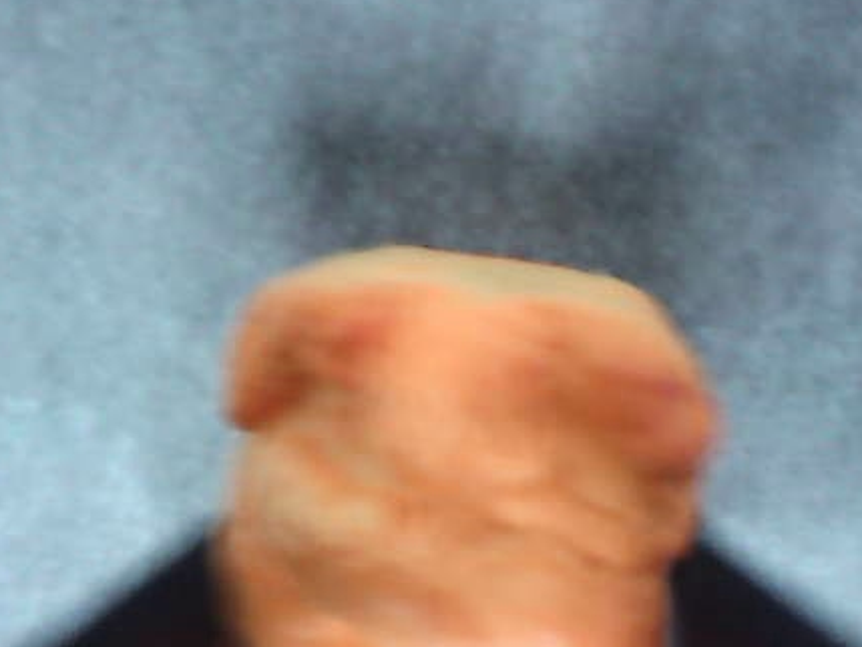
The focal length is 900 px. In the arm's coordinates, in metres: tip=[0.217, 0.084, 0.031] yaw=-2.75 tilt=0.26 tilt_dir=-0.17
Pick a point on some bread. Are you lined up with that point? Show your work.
Bread: at (457, 527)
Spot straight below the gripper: (451, 540)
Gap right in the image ~ 0.008 m
Gap up in the image ~ 0.020 m
Image right, in the arm's axes = (cos(yaw), sin(yaw)) = (cos(-2.75), sin(-2.75)) = (-0.924, -0.382)
Image up, in the arm's axes = (-sin(yaw), cos(yaw)) = (0.382, -0.924)
Move = gap right * image right + gap up * image up = 0.008 * (-0.924, -0.382) + 0.020 * (0.382, -0.924) = (0.000, -0.022) m
Target = tip + move = (0.217, 0.084) + (0.000, -0.022) = (0.217, 0.062) m
Distance to move = sqrt(0.000**2 + (-0.022)**2) = 0.022 m
Lined up (within 0.02 m)? 0.022 >= 0.02, so no
